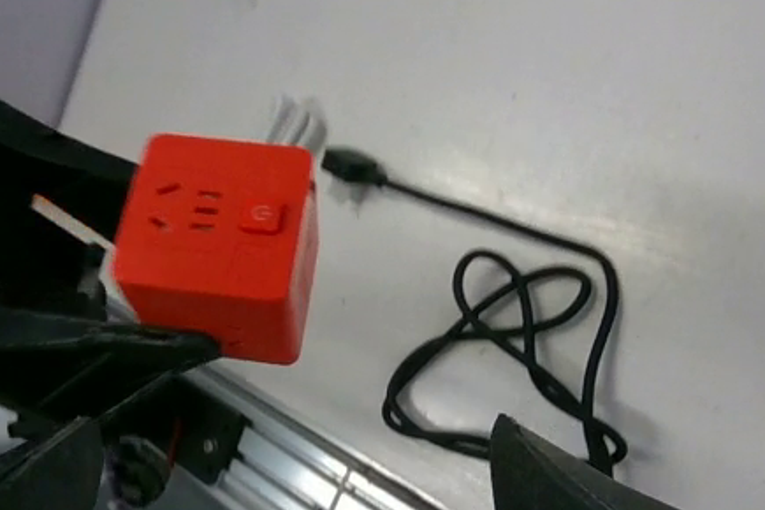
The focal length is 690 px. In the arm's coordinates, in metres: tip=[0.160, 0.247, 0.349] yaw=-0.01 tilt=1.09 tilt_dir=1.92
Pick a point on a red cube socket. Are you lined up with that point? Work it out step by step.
Red cube socket: pixel (218, 229)
Going straight down, the gripper lands at: (607, 427)
Error right in the picture ≈ -0.061 m
Error up in the picture ≈ 0.065 m
Picture right, in the arm's axes = (cos(yaw), sin(yaw)) = (cos(-0.01), sin(-0.01)) = (1.000, -0.010)
Picture up, in the arm's axes = (-sin(yaw), cos(yaw)) = (0.010, 1.000)
Move = error right · picture right + error up · picture up = -0.061 · (1.000, -0.010) + 0.065 · (0.010, 1.000) = (-0.060, 0.066) m
New position = tip + move = (0.160, 0.247) + (-0.060, 0.066) = (0.100, 0.313) m
Length of the move = √((-0.060)² + 0.066²) = 0.089 m
Lined up (within 0.02 m)? 0.089 ≥ 0.02, so no
